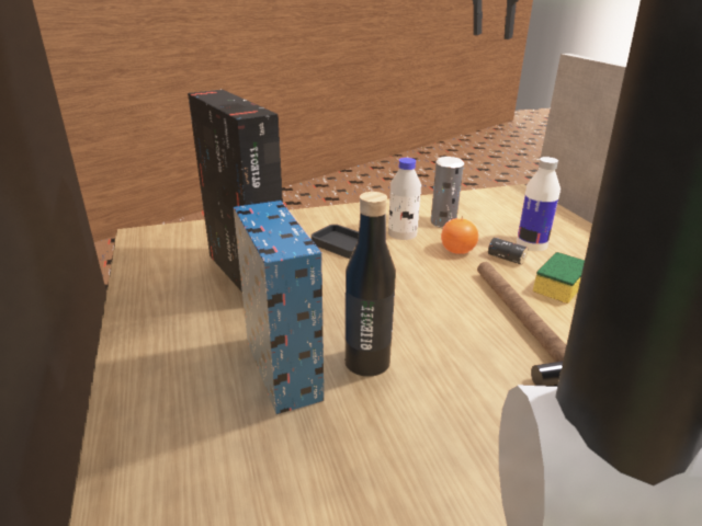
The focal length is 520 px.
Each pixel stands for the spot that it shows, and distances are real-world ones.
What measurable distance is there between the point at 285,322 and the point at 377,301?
118 millimetres

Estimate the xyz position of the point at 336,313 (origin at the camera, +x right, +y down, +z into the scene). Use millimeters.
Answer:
(-22, 76, 777)

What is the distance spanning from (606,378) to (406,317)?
51.3 centimetres

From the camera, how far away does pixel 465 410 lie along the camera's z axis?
0.61 meters

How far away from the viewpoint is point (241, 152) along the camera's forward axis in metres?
0.67

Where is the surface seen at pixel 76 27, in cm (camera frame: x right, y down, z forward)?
(-130.1, -111.4, 246.1)

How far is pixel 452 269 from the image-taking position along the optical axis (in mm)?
901

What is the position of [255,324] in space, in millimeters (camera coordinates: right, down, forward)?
(-115, 74, 624)

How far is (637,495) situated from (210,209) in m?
0.72

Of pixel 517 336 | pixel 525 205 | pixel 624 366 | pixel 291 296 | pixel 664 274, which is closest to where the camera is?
pixel 664 274

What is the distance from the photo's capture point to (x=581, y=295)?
273mm

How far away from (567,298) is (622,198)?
611mm

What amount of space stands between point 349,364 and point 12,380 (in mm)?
366

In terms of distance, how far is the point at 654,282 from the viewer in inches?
9.19

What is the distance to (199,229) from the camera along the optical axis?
1.02 meters

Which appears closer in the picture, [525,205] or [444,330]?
[444,330]

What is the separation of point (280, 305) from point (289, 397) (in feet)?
0.42

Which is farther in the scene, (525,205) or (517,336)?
(525,205)

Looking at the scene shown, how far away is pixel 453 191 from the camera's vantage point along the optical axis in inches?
39.49

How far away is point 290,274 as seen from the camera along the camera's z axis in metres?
0.52

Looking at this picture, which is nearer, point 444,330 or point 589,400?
point 589,400

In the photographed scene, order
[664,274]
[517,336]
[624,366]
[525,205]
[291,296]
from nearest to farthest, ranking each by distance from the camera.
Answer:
[664,274], [624,366], [291,296], [517,336], [525,205]

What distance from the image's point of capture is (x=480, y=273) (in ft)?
2.83
